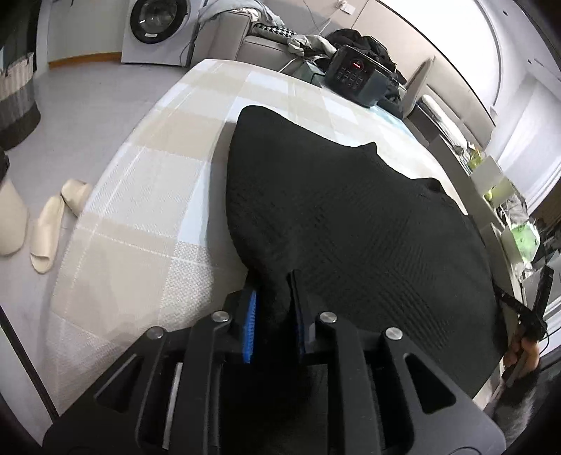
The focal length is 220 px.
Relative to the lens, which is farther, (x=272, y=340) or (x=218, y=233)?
(x=218, y=233)

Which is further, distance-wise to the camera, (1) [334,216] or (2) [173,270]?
(1) [334,216]

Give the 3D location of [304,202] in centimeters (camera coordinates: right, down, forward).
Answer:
(2.4, -1.7, 17.6)

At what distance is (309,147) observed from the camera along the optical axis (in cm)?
22.8

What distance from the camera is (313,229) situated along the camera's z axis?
0.165m

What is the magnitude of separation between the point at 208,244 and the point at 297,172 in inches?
4.01

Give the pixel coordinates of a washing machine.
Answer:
(157,27)

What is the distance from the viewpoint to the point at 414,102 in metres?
1.877

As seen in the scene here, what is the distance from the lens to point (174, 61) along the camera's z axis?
1.247 metres

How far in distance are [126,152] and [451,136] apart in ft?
8.549

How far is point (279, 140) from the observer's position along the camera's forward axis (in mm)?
210

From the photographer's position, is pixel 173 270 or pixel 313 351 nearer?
pixel 313 351

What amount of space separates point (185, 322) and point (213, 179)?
121 mm

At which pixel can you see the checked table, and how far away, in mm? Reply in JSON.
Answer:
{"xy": [147, 195], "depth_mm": 153}

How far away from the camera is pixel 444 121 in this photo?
1.619 m

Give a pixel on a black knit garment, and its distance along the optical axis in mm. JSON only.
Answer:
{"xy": [350, 224], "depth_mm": 185}

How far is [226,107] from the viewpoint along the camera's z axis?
0.843 feet

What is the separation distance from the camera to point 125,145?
169 millimetres

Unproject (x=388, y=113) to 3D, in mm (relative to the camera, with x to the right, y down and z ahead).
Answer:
(653, -633, 1012)

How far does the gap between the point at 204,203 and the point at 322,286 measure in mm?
110
